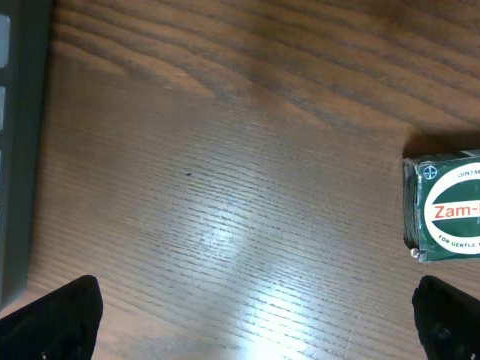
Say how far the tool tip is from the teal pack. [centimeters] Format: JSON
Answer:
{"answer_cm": 15.4}
